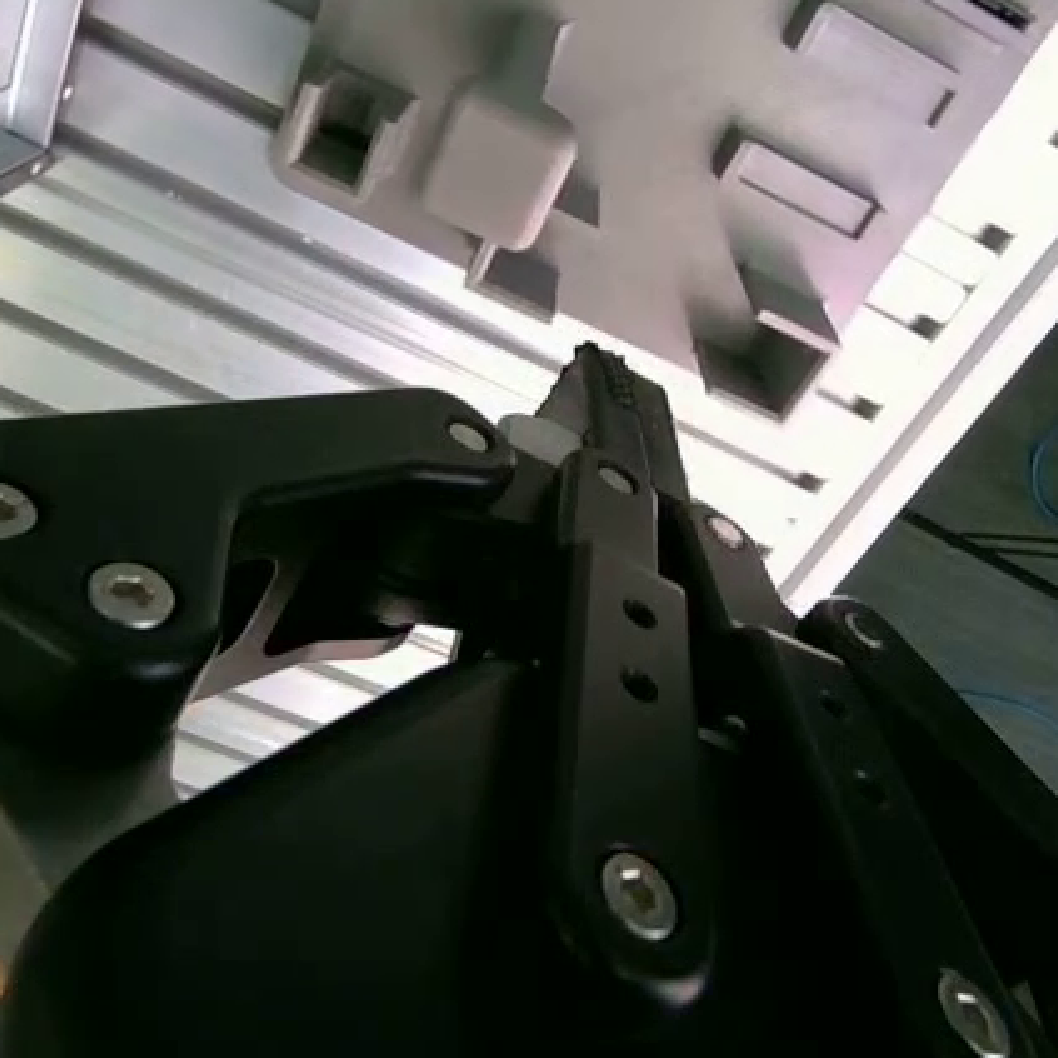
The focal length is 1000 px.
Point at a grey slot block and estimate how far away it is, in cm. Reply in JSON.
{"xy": [829, 36], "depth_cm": 31.1}
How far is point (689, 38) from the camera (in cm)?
32.3
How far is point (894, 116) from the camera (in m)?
0.332
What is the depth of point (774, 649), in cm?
10.1
